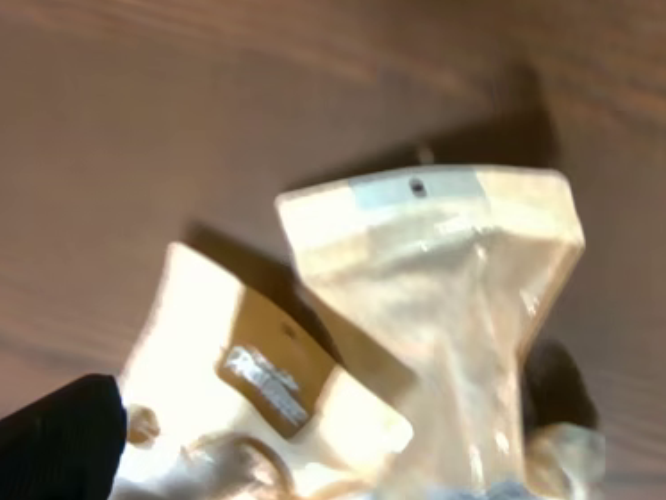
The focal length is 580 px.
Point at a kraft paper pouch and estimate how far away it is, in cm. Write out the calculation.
Location: (263, 436)
Edge pixels: (121, 375), (382, 473)
Apparent size = √((382 − 121)² + (473 − 375)²) = 279 px
Physical size ≈ 16.2 cm
Depth = focal length × physical size ÷ apparent size = 580 × 16.2 ÷ 279 = 33.7 cm
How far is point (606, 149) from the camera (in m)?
0.312
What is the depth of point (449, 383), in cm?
28.1
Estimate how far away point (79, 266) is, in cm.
33.9
